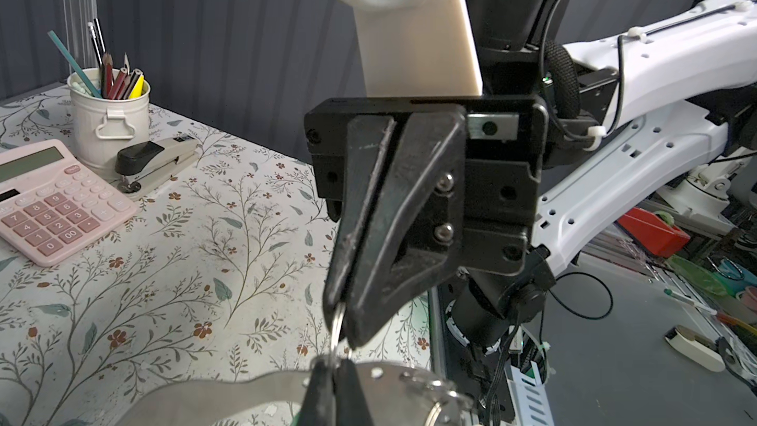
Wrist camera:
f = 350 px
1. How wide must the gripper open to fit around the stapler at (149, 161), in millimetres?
about 59 millimetres
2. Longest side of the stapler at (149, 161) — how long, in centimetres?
about 12.2 centimetres
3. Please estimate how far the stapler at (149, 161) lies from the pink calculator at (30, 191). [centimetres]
about 12.7 centimetres
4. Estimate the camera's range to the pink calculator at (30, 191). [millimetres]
about 403 millimetres
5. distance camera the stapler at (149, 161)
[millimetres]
about 471 millimetres
